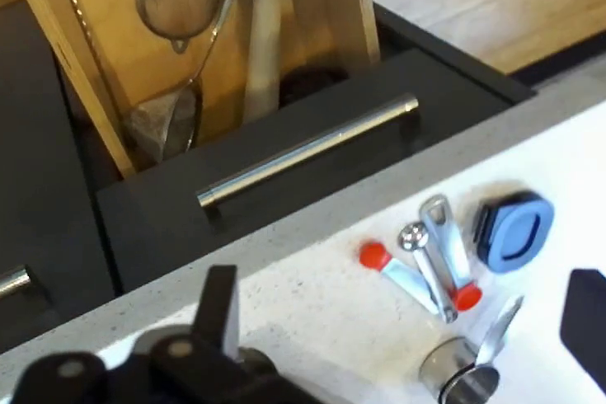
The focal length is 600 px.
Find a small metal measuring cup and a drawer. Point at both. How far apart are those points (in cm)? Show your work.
Small metal measuring cup: at (458, 373), depth ≈ 46.0 cm
Drawer: at (161, 231), depth ≈ 42.1 cm
Difference across the image ≈ 24.3 cm
Depth difference = 46.0 − 42.1 = 3.9 cm
Total distance = √(difference across the image² + depth difference²) = √(24.3² + 3.9²) = 24.6 cm
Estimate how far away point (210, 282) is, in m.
0.143
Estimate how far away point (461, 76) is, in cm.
48.1
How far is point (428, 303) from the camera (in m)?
0.438
